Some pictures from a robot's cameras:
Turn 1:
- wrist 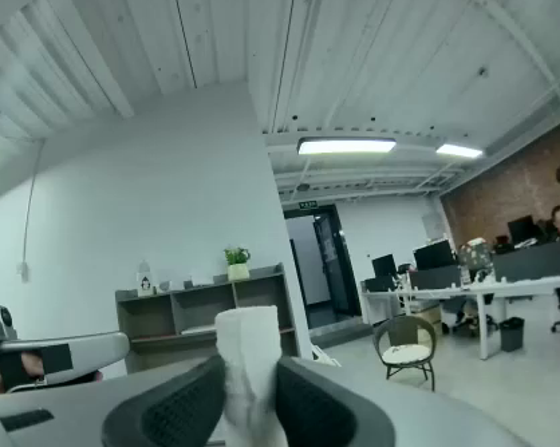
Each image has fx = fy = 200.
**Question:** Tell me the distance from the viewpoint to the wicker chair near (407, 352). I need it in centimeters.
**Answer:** 138.2 cm

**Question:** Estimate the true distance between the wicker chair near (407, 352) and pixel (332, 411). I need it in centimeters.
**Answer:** 197.9 cm

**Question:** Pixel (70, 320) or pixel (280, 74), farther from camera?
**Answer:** pixel (280, 74)

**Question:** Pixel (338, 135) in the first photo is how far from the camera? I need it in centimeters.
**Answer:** 259.1 cm

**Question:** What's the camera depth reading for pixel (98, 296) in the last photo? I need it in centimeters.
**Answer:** 82.5 cm

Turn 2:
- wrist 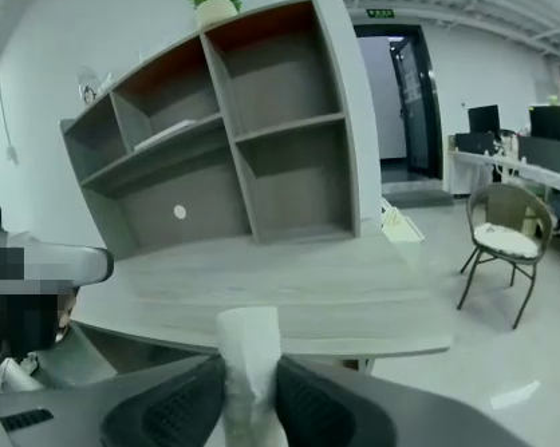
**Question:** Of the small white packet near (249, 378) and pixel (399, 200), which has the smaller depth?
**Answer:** the small white packet near (249, 378)

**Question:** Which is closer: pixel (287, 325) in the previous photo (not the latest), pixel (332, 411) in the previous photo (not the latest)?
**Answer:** pixel (332, 411) in the previous photo (not the latest)

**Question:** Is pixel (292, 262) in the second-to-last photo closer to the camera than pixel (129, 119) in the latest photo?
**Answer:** no

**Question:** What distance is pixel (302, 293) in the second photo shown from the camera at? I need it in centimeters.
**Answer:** 31.2 cm

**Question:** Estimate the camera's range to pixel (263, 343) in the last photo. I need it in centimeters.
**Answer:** 9.4 cm

